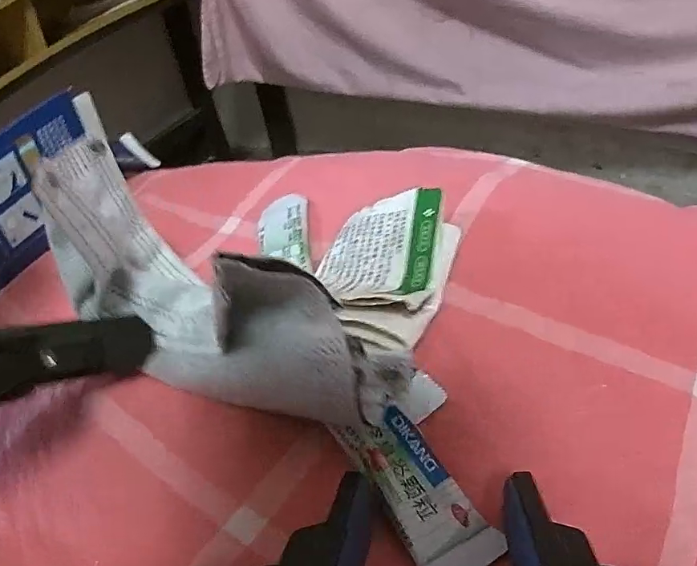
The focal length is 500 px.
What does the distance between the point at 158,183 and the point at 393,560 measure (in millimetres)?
242

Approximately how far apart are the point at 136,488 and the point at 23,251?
17.5 cm

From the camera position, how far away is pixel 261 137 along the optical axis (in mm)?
1332

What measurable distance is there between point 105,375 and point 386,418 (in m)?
0.111

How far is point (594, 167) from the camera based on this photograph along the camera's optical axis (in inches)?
36.23

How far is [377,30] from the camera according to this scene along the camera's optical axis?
86.1 cm

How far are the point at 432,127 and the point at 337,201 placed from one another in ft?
3.079

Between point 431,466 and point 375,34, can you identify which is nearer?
point 431,466

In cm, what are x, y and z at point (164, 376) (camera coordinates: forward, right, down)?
(16.0, -6.4, 3.0)

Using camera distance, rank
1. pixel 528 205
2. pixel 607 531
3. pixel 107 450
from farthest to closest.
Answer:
pixel 528 205, pixel 107 450, pixel 607 531

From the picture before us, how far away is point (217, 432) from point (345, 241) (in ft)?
0.289

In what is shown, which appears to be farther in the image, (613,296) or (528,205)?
(528,205)

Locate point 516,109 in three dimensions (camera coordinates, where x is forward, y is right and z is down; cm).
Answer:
(83.6, 29.5, -33.2)

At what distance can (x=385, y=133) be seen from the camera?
115.6 centimetres

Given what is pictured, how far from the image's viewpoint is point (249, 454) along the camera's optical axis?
13.6cm

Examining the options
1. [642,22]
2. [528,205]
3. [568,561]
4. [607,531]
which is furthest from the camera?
[642,22]

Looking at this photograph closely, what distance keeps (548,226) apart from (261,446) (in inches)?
5.13

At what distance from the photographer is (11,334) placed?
13.1 cm

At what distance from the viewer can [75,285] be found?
0.156 meters

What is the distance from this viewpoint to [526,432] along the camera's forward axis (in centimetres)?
11.9

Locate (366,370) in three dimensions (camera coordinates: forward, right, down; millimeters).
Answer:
(127, 5, 23)

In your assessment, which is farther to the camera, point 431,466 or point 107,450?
point 107,450

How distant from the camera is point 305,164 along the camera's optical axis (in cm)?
25.0
